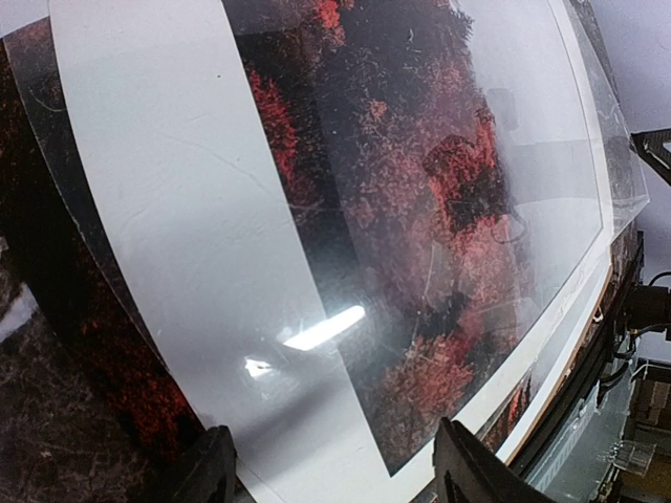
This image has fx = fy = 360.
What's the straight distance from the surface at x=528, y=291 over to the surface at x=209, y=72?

19.5cm.

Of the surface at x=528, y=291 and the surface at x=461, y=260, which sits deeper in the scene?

The surface at x=528, y=291.

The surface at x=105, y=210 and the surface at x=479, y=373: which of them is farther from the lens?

The surface at x=479, y=373.

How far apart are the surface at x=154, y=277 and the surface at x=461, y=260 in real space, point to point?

12.1cm.

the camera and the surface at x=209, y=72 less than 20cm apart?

Yes.

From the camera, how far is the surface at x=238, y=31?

9.2cm.

